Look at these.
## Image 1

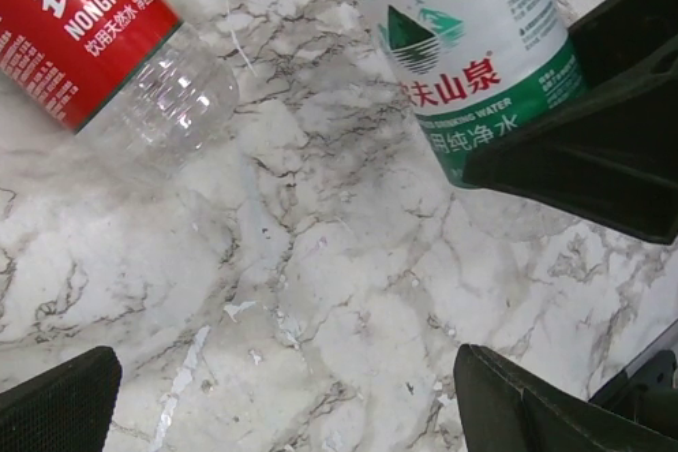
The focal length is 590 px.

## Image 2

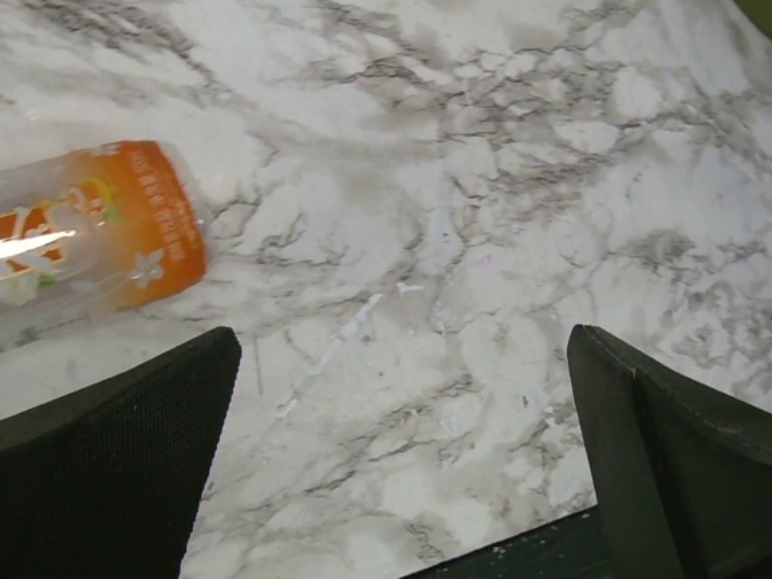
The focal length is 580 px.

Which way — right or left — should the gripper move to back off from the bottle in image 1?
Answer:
left
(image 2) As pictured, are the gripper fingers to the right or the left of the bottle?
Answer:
right
